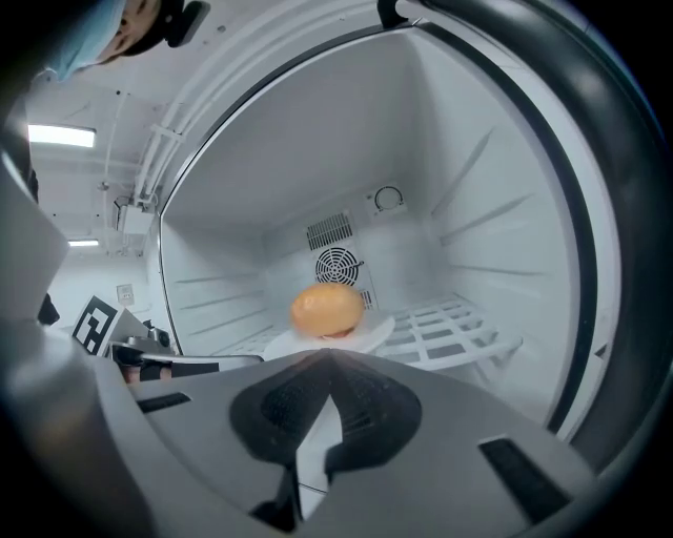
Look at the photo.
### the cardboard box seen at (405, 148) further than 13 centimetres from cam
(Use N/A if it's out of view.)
N/A

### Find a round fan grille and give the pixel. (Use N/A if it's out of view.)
(337, 262)

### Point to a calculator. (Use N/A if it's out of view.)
N/A

